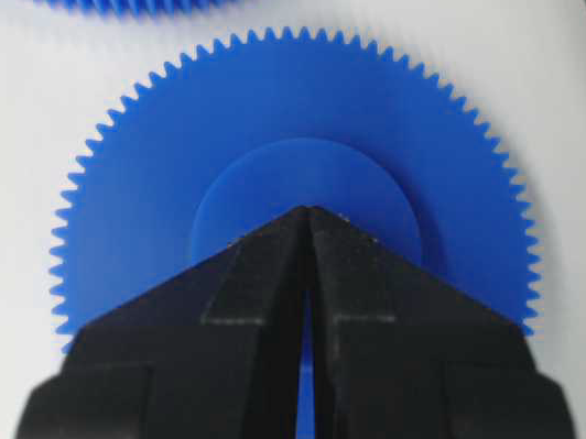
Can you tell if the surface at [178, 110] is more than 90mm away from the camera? yes
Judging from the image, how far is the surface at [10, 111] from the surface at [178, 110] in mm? ~53mm
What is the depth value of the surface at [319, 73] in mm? ~178mm
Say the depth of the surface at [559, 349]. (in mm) ~196mm
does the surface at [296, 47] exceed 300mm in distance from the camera no
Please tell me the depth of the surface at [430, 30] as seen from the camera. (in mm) ~200mm
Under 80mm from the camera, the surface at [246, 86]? no
